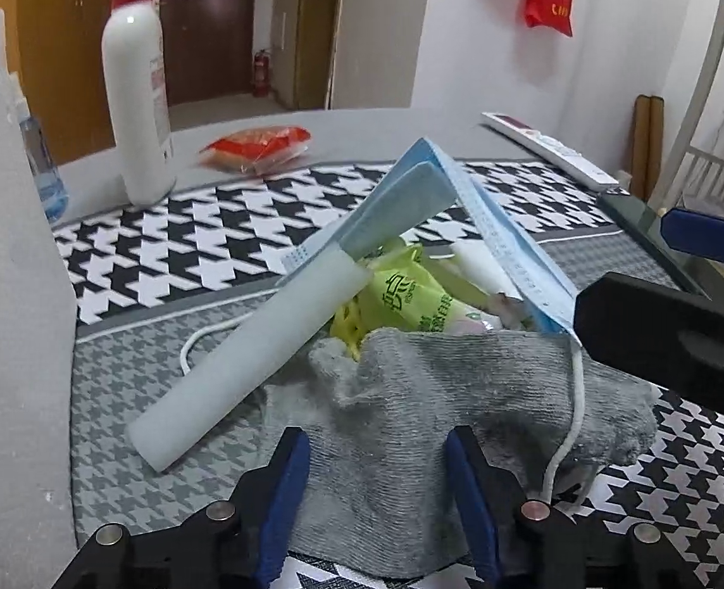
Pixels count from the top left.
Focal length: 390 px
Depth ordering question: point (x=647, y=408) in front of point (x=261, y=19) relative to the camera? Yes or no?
yes
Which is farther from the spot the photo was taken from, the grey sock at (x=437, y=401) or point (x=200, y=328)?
point (x=200, y=328)
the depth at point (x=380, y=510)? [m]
0.11 meters
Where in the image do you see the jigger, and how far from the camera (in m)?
can't see any jigger
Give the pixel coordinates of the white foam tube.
(x=273, y=351)
